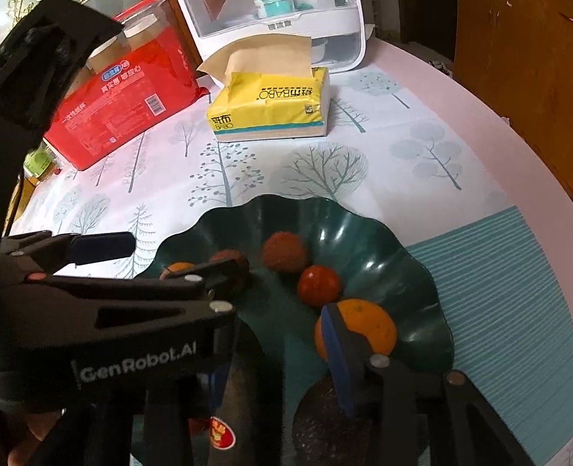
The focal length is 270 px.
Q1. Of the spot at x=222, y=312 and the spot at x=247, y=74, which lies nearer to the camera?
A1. The spot at x=222, y=312.

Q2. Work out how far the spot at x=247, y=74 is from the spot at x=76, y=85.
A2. 28.6 cm.

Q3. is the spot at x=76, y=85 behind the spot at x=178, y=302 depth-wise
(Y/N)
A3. Y.

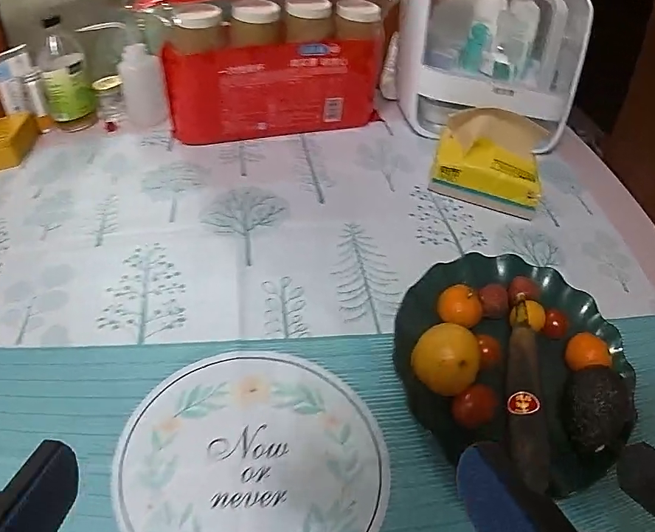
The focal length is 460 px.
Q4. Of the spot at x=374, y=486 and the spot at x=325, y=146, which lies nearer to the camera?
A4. The spot at x=374, y=486.

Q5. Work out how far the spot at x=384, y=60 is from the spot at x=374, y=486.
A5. 66.8 cm.

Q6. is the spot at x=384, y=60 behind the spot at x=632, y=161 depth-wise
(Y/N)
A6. N.

